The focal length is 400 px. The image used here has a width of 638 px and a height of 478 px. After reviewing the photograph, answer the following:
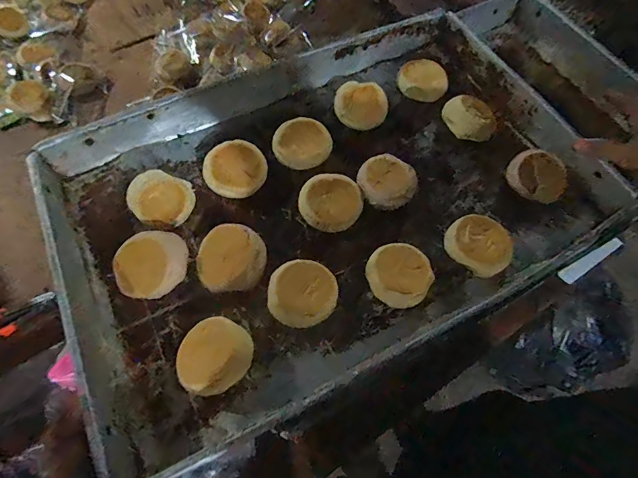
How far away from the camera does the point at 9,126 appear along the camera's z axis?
877 millimetres

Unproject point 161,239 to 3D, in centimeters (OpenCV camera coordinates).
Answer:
(-18.0, 0.0, 47.1)

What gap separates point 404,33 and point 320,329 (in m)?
0.47

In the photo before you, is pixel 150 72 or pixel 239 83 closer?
pixel 239 83

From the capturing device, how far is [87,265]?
480 mm

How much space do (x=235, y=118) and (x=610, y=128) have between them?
1.889ft

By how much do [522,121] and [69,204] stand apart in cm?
62.3

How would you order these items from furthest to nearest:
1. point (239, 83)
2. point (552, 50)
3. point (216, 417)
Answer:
point (552, 50) > point (239, 83) > point (216, 417)

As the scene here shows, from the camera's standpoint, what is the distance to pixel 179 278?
18.48 inches

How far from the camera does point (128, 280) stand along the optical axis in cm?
45.4

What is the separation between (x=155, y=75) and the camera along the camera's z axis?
925 mm

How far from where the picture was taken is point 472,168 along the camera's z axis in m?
0.54

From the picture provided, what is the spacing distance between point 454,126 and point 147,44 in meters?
0.81

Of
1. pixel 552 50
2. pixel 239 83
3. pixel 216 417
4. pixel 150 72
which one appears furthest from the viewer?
pixel 150 72

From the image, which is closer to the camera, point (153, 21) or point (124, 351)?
point (124, 351)

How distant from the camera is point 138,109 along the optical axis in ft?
1.71

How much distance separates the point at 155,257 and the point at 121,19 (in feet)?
2.82

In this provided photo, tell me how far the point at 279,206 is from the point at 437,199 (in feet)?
0.69

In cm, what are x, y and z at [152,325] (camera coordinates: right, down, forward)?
(-18.1, 9.3, 45.2)

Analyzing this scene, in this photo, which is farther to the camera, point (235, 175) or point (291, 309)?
point (235, 175)

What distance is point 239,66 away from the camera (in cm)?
88.1

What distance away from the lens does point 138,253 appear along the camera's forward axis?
1.512ft

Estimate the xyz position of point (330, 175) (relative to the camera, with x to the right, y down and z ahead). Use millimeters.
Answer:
(15, -81, 506)
